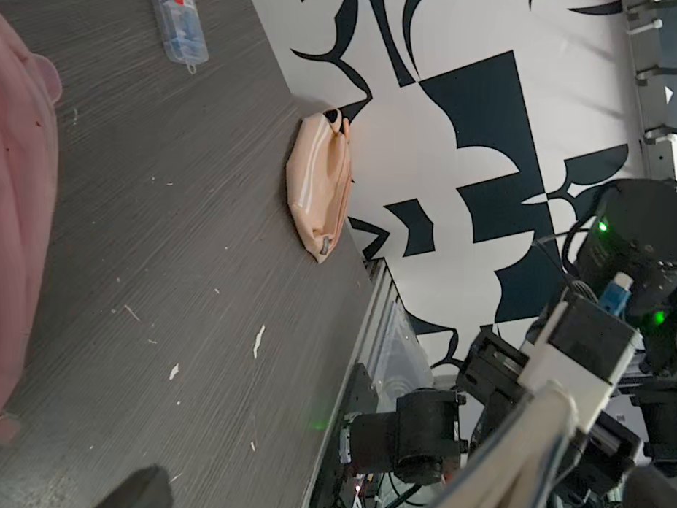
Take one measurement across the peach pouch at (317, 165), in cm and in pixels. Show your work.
True size: about 19.9 cm
Edges: (315, 114), (322, 260)
Size in the image = sqrt((322 - 315)^2 + (260 - 114)^2) = 146 px
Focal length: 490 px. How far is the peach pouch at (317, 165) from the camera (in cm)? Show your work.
Distance from the camera = focal length * true size / size in the image = 490 * 19.9 / 146 = 66.8 cm
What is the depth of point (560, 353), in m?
0.204
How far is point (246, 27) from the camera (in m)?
0.588
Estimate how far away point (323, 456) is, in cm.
55.4
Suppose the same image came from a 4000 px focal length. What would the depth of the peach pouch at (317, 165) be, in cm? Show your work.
Distance from the camera = focal length * true size / size in the image = 4000 * 19.9 / 146 = 545.2 cm
